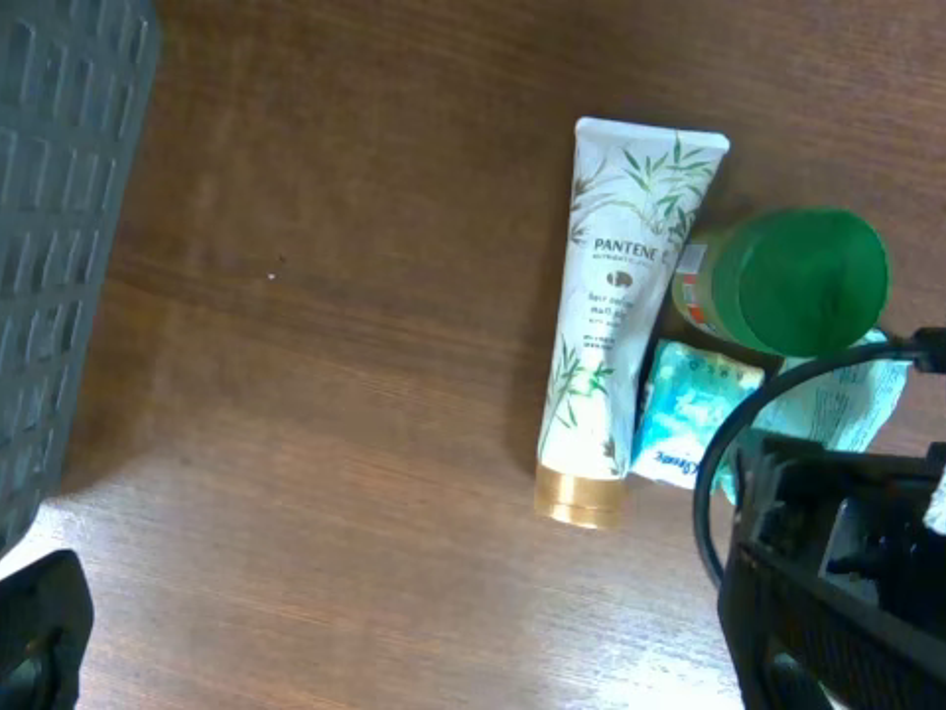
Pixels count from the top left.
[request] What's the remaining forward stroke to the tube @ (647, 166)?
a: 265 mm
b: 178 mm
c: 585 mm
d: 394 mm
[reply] a
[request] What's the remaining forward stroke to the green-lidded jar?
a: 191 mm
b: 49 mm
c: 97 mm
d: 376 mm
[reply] a
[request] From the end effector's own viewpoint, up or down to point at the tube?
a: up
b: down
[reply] a
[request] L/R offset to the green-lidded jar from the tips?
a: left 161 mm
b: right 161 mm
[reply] b
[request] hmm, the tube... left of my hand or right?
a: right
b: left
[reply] a
